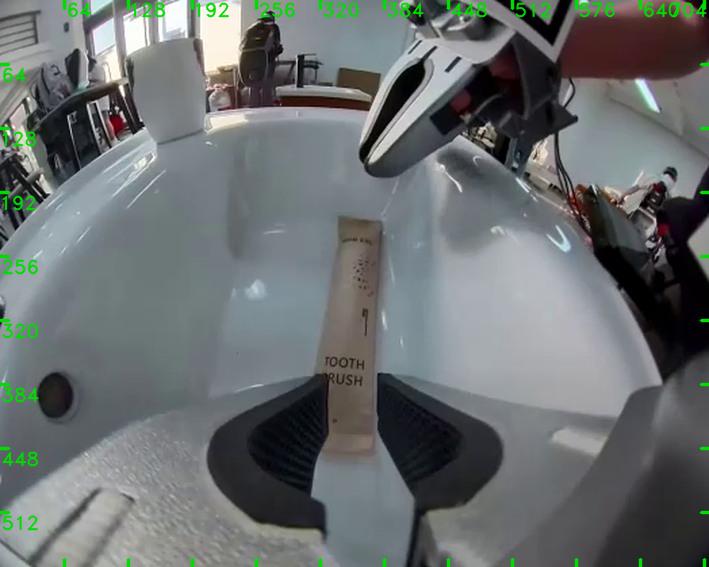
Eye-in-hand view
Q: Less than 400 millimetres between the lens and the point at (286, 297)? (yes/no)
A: Yes.
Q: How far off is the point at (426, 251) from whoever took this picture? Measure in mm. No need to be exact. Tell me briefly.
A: I'd say 169 millimetres.
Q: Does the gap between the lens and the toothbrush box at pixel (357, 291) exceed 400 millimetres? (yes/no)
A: No.
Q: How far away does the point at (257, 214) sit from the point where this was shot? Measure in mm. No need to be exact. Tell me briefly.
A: 208 millimetres.
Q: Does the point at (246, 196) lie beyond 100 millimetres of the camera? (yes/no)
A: Yes.
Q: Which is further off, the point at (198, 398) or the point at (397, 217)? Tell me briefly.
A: The point at (397, 217) sits farther back.
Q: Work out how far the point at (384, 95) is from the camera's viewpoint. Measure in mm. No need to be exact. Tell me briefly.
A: Roughly 125 millimetres.
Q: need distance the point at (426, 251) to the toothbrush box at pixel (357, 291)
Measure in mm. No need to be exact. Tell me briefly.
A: About 69 millimetres apart.
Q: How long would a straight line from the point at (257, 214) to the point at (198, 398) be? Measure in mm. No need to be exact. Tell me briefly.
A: 185 millimetres
